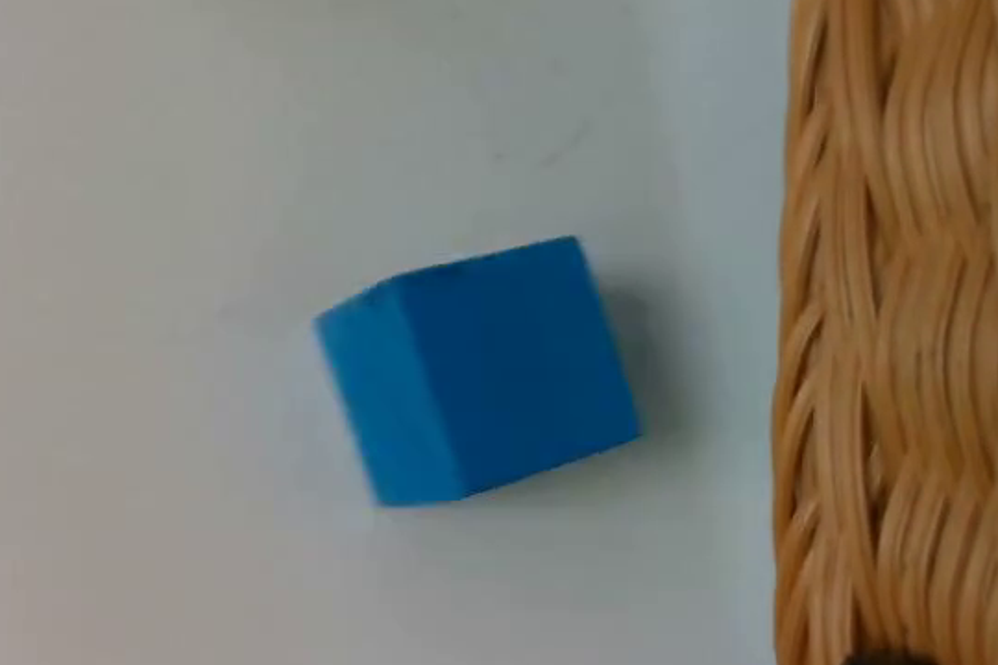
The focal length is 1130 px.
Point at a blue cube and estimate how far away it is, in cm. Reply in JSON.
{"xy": [481, 370], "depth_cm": 25.5}
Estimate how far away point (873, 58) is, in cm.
10.6
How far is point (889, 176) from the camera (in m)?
0.103
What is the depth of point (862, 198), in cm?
10.7
